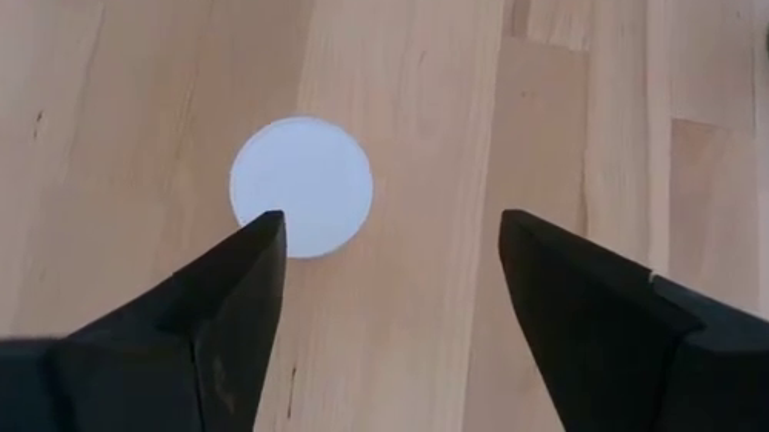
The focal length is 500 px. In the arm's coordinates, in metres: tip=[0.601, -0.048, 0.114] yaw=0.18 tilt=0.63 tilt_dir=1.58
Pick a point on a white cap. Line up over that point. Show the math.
White cap: pixel (300, 185)
Where the gripper would land: (335, 260)
Error right in the image ≈ -0.019 m
Error up in the image ≈ 0.021 m
Image right, in the arm's axes = (cos(yaw), sin(yaw)) = (cos(0.18), sin(0.18)) = (0.984, 0.179)
Image up, in the arm's axes = (-sin(yaw), cos(yaw)) = (-0.179, 0.984)
Move = error right * image right + error up * image up = -0.019 * (0.984, 0.179) + 0.021 * (-0.179, 0.984) = (-0.022, 0.017) m
New position = tip + move = (0.601, -0.048) + (-0.022, 0.017) = (0.579, -0.031) m
Distance to move = sqrt((-0.022)^2 + 0.017^2) = 0.028 m
Already lined up (within 0.02 m)? 0.028 >= 0.02, so no
